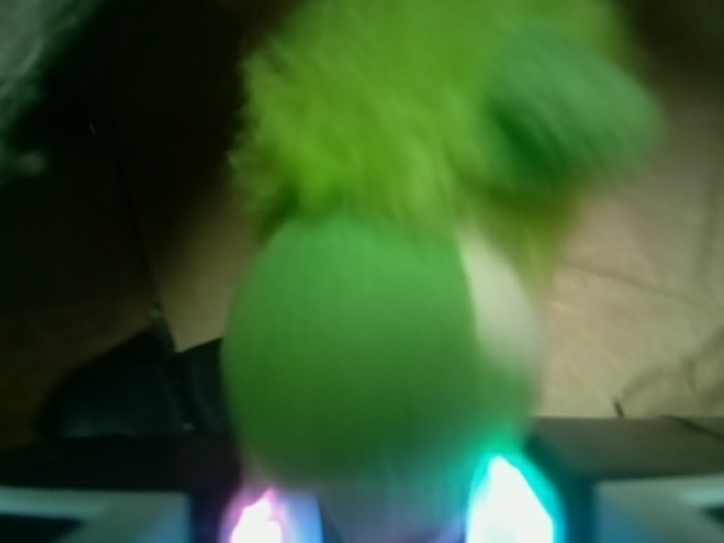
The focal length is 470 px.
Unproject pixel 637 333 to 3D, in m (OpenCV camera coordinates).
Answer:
(0.047, 0.010, 0.077)

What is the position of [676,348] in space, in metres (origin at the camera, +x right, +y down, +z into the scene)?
(0.053, 0.013, 0.074)

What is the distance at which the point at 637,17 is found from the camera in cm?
8.7

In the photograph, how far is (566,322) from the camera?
0.079 m

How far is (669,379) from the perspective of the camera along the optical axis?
0.241 ft

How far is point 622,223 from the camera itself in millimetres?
81

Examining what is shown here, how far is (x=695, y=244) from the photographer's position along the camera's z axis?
77 mm

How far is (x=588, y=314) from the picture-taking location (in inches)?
3.12

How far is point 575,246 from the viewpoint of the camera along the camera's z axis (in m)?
0.081

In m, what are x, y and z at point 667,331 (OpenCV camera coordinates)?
(0.052, 0.010, 0.076)

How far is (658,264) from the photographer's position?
78 mm

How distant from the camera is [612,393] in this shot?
7.5 cm

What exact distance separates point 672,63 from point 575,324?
5.4 cm
